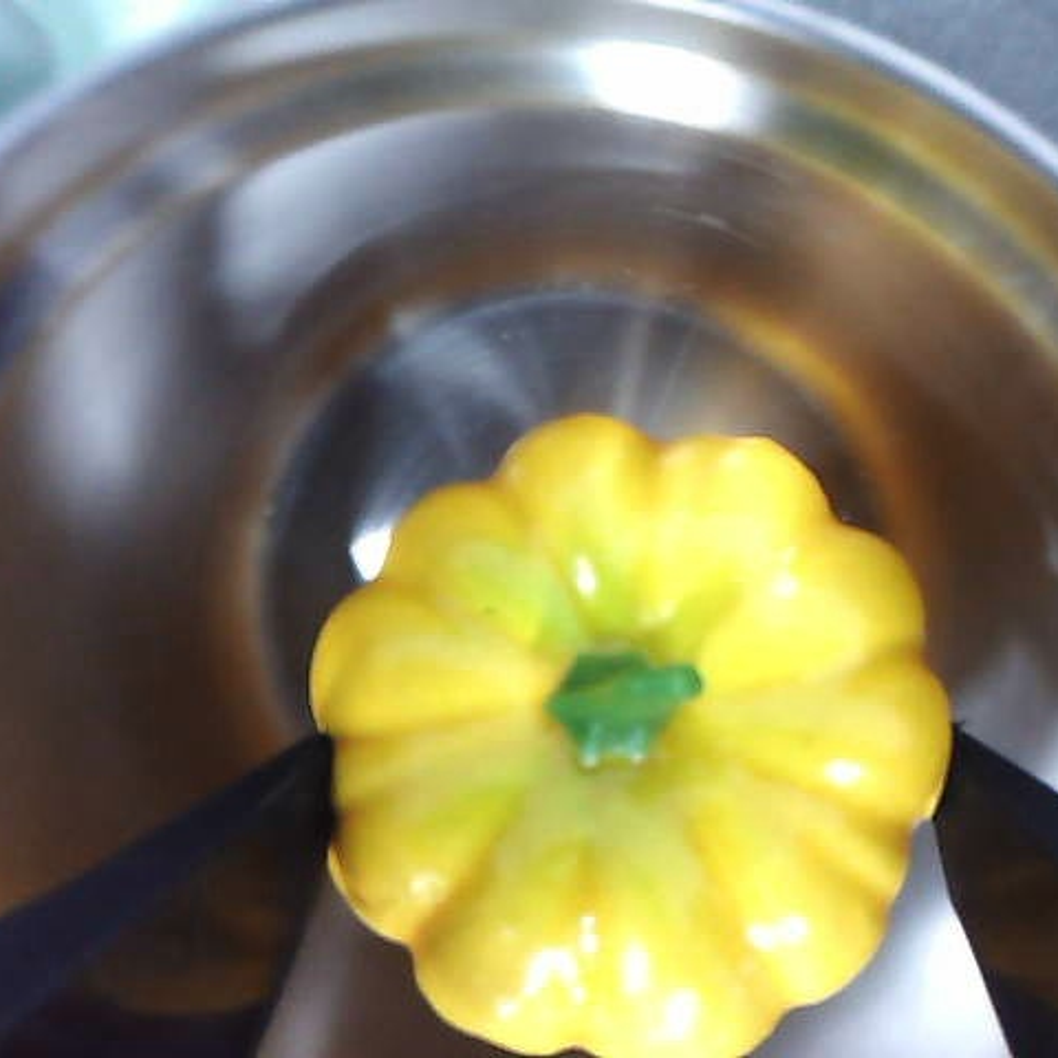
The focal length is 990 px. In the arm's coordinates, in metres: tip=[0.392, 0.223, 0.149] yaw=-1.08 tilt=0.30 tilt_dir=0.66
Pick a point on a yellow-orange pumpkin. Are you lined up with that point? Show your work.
Yellow-orange pumpkin: at (624, 728)
Spot straight below the gripper: (638, 764)
Error right in the picture ≈ -0.001 m
Error up in the picture ≈ 0.012 m
Picture right, in the arm's axes = (cos(yaw), sin(yaw)) = (cos(-1.08), sin(-1.08)) = (0.471, -0.882)
Picture up, in the arm's axes = (-sin(yaw), cos(yaw)) = (0.882, 0.471)
Move = error right · picture right + error up · picture up = -0.001 · (0.471, -0.882) + 0.012 · (0.882, 0.471) = (0.010, 0.007) m
Goal = tip + move = (0.392, 0.223) + (0.010, 0.007) = (0.402, 0.230) m
Length of the move = √(0.010² + 0.007²) = 0.012 m
Lined up (within 0.02 m)? 0.012 < 0.02, so yes
